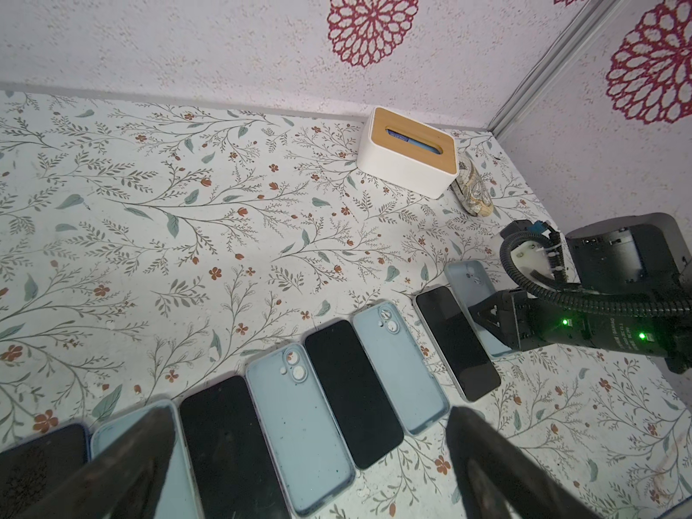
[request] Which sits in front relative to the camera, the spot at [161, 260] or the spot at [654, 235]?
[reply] The spot at [654, 235].
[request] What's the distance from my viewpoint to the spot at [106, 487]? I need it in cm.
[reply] 6.0 cm.
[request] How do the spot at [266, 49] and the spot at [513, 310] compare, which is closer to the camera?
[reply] The spot at [513, 310].
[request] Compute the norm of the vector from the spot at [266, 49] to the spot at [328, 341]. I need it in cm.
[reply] 49.4 cm.
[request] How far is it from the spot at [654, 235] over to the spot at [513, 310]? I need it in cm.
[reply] 13.9 cm.
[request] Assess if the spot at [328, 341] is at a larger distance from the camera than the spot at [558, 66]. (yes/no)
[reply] No.
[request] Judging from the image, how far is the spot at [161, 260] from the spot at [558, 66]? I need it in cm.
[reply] 90.7 cm.
